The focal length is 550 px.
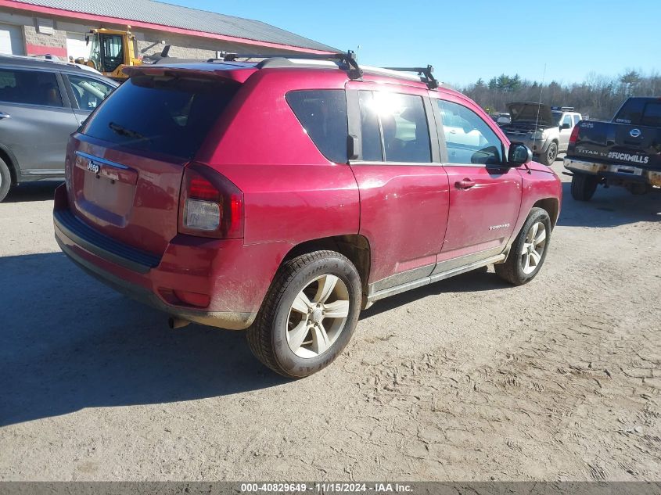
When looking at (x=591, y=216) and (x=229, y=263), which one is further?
(x=591, y=216)

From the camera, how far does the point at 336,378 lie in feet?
11.5

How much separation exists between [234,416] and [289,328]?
637 millimetres

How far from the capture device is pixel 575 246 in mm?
7266

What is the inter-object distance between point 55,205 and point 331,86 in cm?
209

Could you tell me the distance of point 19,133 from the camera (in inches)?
280

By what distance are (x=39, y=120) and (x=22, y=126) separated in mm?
230

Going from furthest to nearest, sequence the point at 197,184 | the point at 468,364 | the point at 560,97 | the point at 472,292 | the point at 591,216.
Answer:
the point at 560,97 → the point at 591,216 → the point at 472,292 → the point at 468,364 → the point at 197,184

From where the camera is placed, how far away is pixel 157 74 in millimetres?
3387

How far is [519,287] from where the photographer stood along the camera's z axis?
5.53m

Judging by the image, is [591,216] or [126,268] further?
[591,216]

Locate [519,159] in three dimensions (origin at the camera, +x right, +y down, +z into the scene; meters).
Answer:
(1.63, -0.75, 4.77)

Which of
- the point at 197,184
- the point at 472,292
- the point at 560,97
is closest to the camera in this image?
the point at 197,184

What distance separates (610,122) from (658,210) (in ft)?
6.25

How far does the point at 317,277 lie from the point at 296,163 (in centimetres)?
69

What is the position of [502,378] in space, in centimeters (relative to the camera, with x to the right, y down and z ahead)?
(113, 86, 364)

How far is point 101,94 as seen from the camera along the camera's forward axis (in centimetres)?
814

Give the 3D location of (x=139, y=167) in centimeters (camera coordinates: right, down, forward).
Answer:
(-105, -44, 304)

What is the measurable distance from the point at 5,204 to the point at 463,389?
6.48 metres

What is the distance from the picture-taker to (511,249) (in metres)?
5.30

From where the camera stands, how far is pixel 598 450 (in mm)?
2955

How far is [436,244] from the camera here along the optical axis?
4.17 metres

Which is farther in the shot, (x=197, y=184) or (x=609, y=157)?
(x=609, y=157)
